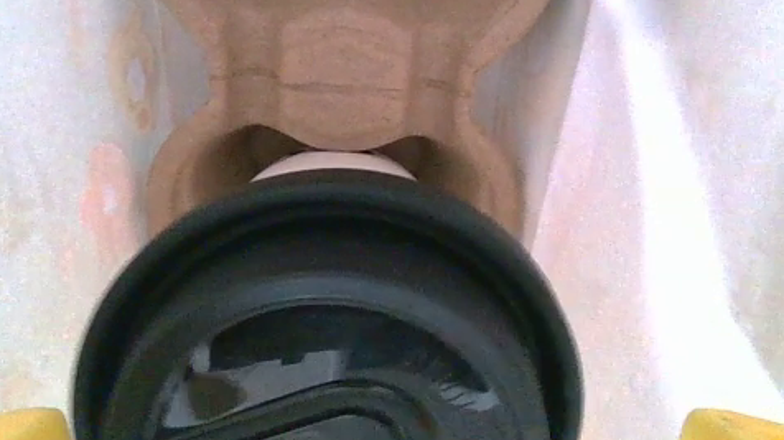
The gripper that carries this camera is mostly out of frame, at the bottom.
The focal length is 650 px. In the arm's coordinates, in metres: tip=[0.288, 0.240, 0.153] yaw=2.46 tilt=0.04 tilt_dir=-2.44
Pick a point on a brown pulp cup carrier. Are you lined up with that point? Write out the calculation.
Brown pulp cup carrier: pixel (353, 53)
Where the gripper would land: (374, 426)
Error right in the picture ≈ -0.004 m
Error up in the picture ≈ 0.035 m
Picture right, in the arm's axes = (cos(yaw), sin(yaw)) = (cos(2.46), sin(2.46)) = (-0.777, 0.630)
Picture up, in the arm's axes = (-sin(yaw), cos(yaw)) = (-0.630, -0.777)
Move = error right × picture right + error up × picture up = -0.004 × (-0.777, 0.630) + 0.035 × (-0.630, -0.777) = (-0.019, -0.030) m
Target = tip + move = (0.288, 0.240) + (-0.019, -0.030) = (0.269, 0.210) m
Length of the move = √((-0.019)² + (-0.030)²) = 0.036 m
Lined up (within 0.02 m)? 0.036 ≥ 0.02, so no
